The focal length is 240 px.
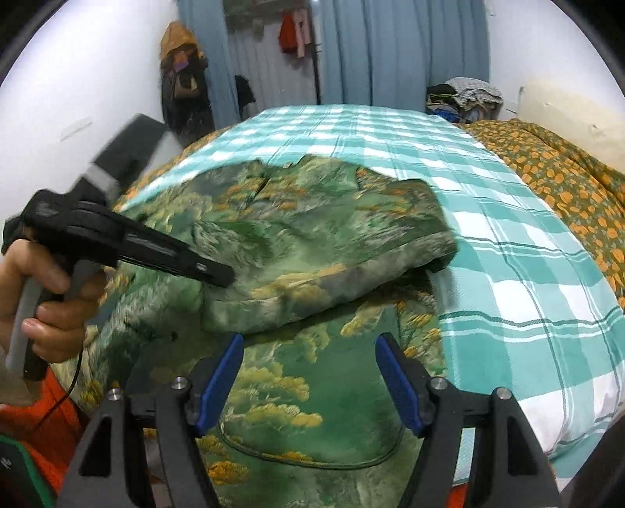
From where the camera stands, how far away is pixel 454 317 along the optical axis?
0.704ft

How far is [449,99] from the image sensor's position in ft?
5.220

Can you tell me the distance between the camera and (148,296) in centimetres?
23.4

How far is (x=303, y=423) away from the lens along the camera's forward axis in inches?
5.38

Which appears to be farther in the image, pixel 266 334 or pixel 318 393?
pixel 266 334

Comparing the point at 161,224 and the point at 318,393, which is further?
the point at 161,224

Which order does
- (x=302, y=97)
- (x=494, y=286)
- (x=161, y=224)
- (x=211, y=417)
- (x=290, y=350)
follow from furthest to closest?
(x=302, y=97), (x=161, y=224), (x=494, y=286), (x=290, y=350), (x=211, y=417)

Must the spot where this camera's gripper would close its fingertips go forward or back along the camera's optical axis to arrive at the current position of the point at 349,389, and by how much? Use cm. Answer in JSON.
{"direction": "forward", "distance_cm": 2.3}

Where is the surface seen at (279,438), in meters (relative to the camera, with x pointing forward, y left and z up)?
(0.130, 0.019, -0.112)

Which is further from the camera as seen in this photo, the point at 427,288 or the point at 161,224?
the point at 161,224

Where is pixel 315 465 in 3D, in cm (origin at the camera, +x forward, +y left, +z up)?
(11.3, -0.4, -12.3)

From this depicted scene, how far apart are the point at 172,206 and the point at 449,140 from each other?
1.063m

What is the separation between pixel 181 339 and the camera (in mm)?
192

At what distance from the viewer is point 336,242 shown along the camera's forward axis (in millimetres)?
235

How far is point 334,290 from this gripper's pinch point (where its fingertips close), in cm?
7.3

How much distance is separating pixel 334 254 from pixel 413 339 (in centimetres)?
10.5

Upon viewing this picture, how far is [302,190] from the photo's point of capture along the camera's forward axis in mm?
412

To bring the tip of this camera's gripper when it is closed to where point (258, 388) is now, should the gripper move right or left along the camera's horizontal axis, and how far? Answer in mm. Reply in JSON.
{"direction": "left", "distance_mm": 39}

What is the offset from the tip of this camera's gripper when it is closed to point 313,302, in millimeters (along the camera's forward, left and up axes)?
(64, -3, 10)

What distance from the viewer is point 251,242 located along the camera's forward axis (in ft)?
0.775

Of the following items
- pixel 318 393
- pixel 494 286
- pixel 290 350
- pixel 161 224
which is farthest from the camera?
pixel 161 224

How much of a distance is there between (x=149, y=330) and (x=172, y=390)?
185 mm

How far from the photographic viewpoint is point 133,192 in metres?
0.618

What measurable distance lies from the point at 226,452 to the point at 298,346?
0.102 metres

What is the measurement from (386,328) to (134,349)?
0.802 ft

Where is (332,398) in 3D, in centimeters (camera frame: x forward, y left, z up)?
(14.8, -1.6, -9.0)

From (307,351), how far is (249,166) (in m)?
0.463
